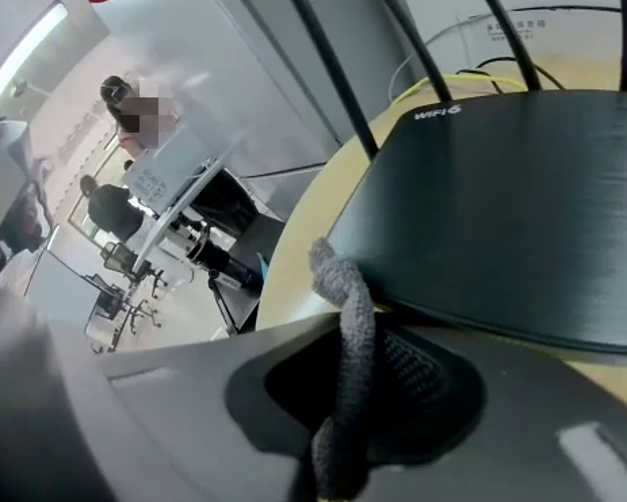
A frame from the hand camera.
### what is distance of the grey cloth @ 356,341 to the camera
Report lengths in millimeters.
89 mm

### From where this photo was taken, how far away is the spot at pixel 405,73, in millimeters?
452 mm

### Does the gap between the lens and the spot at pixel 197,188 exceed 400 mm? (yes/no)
Yes

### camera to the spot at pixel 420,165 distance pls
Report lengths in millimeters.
105 mm

